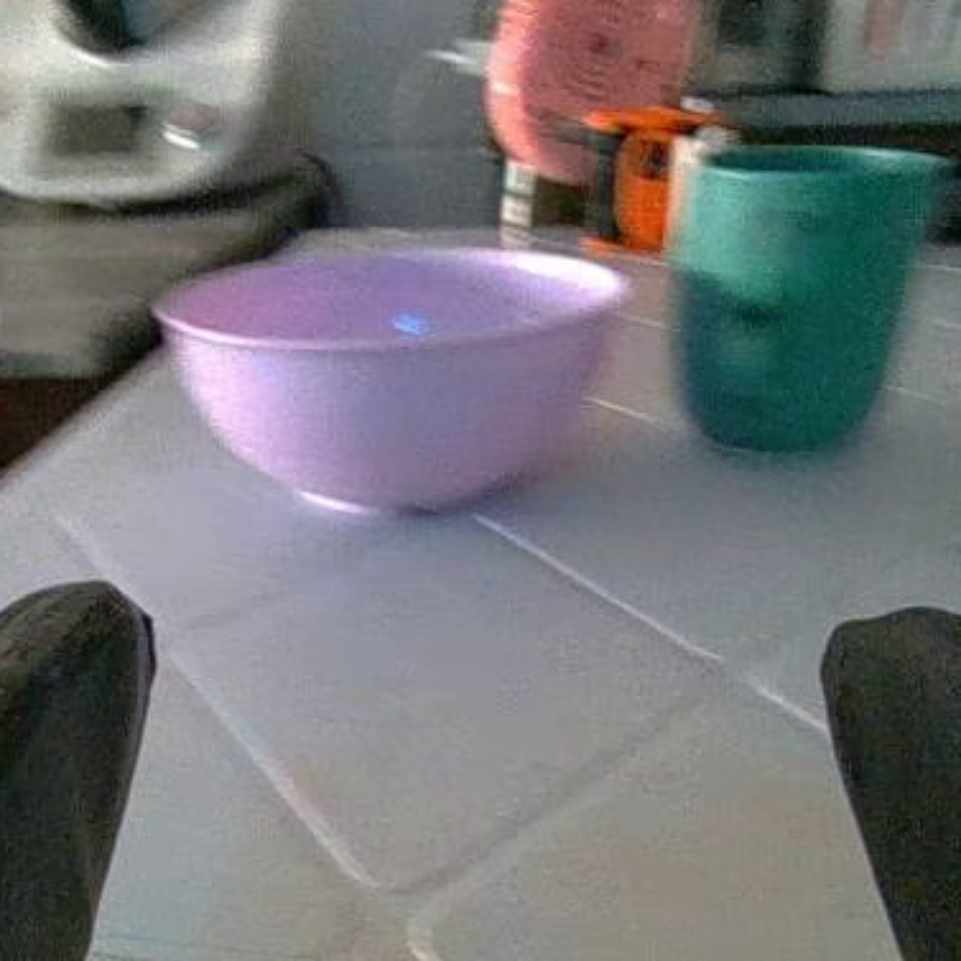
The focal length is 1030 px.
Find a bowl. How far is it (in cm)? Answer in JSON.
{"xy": [383, 378], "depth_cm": 26.0}
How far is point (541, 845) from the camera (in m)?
0.19
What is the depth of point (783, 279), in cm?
30.3
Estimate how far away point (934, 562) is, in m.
0.28
